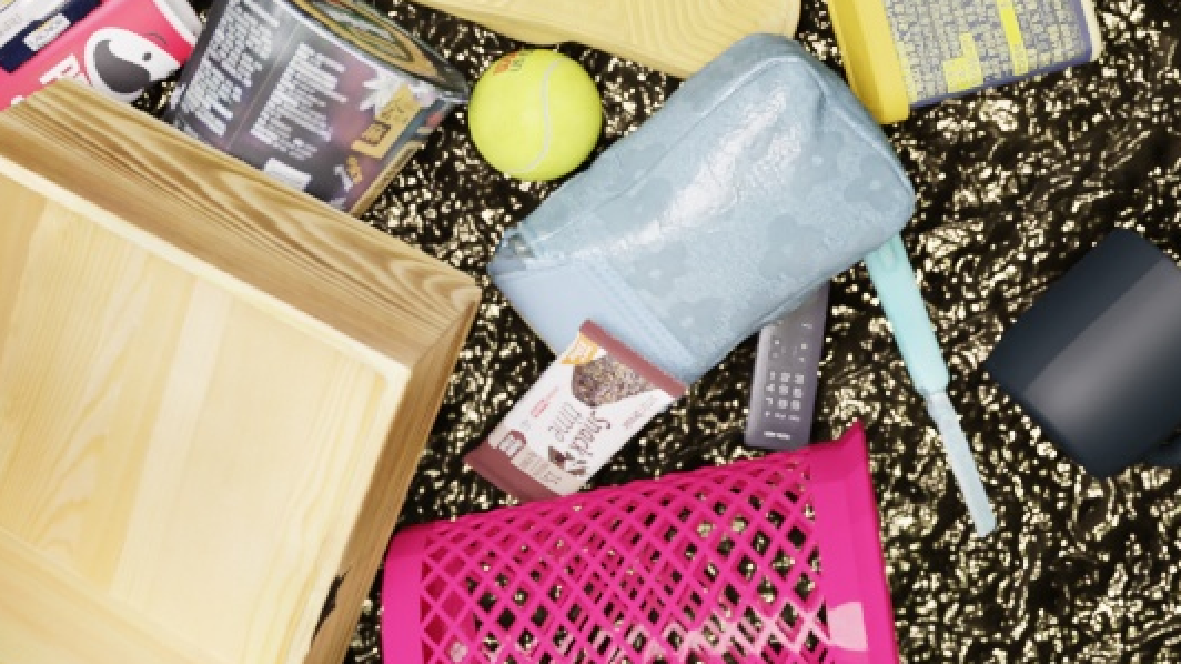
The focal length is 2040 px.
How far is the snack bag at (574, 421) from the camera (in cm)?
98.2
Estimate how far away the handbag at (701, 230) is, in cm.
97.5
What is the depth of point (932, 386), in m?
1.002
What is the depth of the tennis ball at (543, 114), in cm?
100.7
